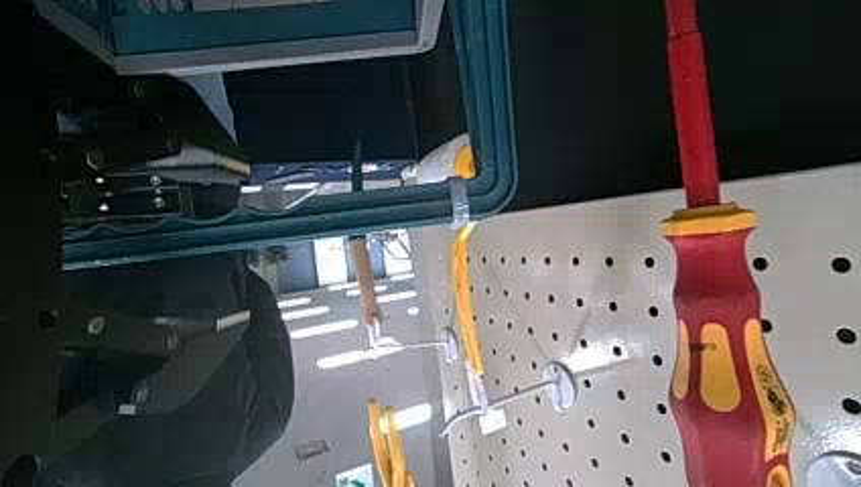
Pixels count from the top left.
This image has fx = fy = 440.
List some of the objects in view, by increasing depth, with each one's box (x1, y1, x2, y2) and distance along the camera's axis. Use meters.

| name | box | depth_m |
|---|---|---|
| red yellow screwdriver | [664, 0, 796, 487] | 0.128 |
| yellow cable | [451, 223, 485, 375] | 0.290 |
| white pegboard | [412, 164, 861, 487] | 0.296 |
| metal pegboard hook | [441, 361, 577, 438] | 0.328 |
| yellow cable | [384, 406, 406, 487] | 0.437 |

